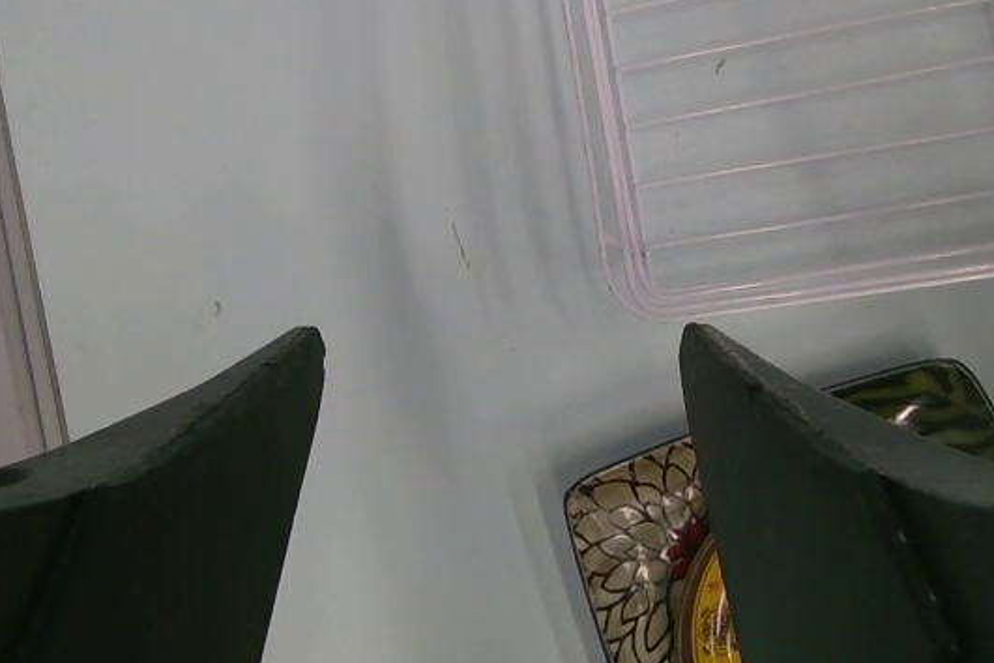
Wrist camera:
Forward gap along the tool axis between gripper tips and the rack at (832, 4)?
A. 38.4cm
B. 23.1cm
B
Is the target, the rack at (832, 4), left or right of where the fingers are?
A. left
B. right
B
